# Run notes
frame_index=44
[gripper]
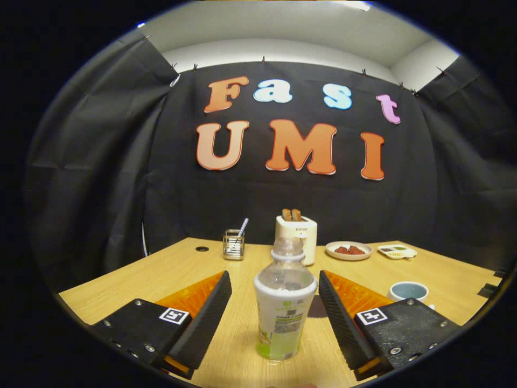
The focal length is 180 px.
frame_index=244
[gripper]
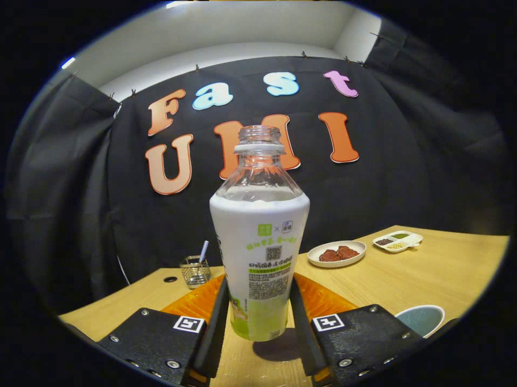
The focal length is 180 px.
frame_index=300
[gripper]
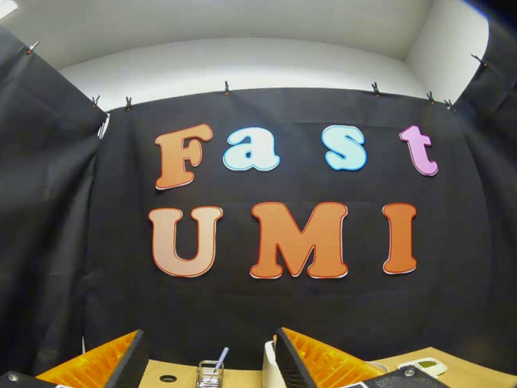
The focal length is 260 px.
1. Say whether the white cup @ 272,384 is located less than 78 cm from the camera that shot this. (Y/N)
Y
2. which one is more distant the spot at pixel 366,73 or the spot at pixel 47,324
The spot at pixel 366,73 is the farther one.
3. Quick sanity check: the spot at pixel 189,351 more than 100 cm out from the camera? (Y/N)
N
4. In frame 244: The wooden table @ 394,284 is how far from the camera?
It's 21.2 cm away.
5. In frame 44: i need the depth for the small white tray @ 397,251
That's 46.6 cm.
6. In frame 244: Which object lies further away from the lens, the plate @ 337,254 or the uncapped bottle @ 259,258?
I think the plate.
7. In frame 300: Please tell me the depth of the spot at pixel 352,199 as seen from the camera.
Looks like 90.4 cm.
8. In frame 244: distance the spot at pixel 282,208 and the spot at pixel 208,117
Around 82.6 cm, point to point.
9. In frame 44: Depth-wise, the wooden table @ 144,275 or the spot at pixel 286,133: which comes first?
Going with the wooden table @ 144,275.
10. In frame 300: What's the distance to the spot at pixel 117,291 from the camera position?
The depth is 80.5 cm.
